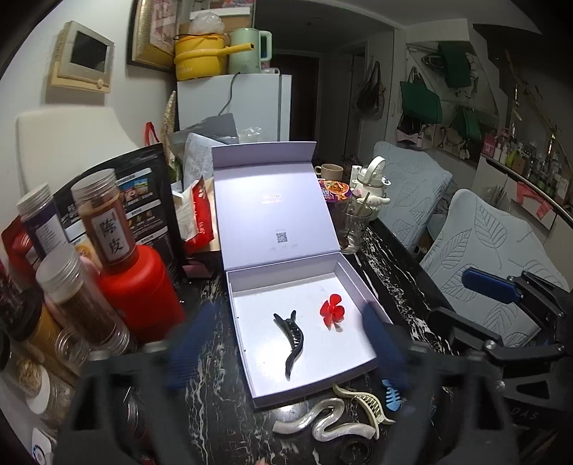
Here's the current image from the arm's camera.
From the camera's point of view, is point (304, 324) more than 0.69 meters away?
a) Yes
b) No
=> b
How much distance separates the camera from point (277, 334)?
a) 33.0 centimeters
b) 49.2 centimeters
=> a
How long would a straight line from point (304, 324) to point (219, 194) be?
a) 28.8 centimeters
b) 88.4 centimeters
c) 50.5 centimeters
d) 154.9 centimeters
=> a
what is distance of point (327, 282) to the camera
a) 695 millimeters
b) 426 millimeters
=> b
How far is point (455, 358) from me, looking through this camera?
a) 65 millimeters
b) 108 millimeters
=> a
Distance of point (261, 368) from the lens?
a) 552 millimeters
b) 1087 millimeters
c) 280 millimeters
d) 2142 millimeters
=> c
